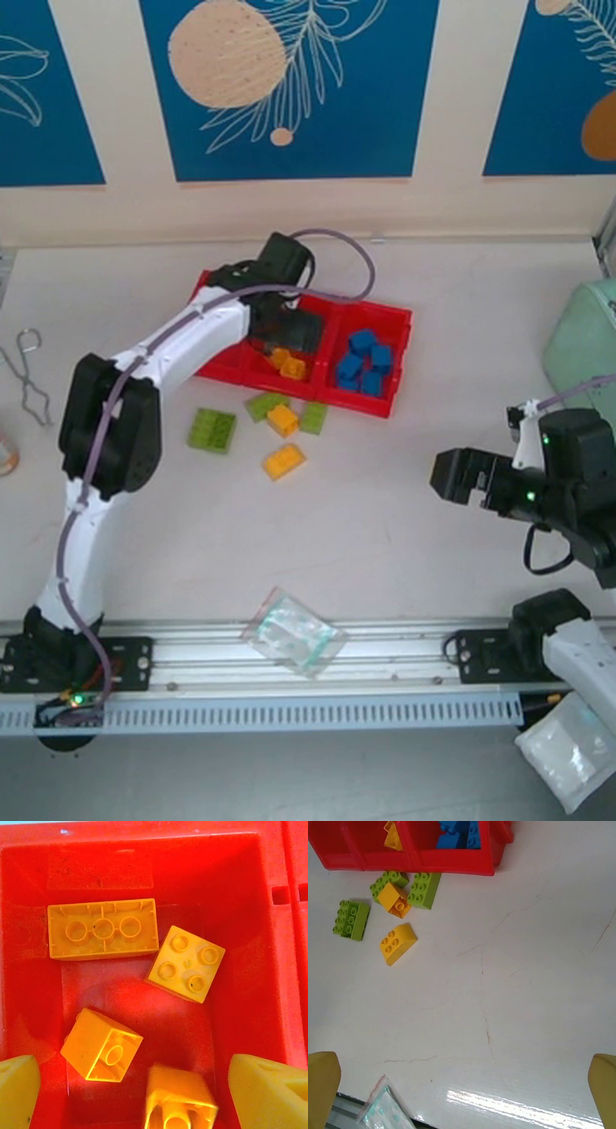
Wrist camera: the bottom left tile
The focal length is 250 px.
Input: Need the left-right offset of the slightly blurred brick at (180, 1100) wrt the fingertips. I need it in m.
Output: 0.023 right
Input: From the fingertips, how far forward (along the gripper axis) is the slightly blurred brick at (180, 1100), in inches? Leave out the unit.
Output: 0.5
